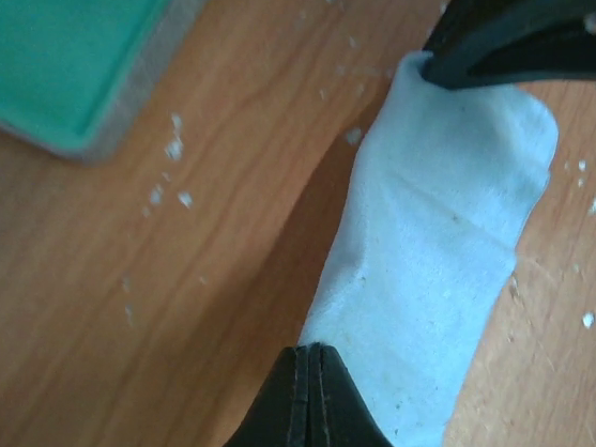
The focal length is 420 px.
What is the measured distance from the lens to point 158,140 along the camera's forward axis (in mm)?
135

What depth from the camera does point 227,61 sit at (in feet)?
0.467

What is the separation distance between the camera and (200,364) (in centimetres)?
12.5

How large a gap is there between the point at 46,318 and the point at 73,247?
2.2cm

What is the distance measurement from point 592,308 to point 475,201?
5.5cm

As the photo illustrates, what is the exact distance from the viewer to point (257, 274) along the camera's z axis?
131mm

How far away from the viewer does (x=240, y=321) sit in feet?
0.420

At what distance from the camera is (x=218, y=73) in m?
0.141

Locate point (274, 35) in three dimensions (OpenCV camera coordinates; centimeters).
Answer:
(-0.8, -6.6, 14.6)

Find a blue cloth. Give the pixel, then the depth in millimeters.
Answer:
(434,240), 136 millimeters

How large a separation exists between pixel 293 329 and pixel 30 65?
0.389 feet

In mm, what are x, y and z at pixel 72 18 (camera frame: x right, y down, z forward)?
(-75, -68, 138)

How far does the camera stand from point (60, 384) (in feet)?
0.391

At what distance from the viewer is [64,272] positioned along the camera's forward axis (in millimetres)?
125

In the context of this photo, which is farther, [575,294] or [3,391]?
[575,294]

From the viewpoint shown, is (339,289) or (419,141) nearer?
(339,289)

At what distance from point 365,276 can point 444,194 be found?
4.3cm
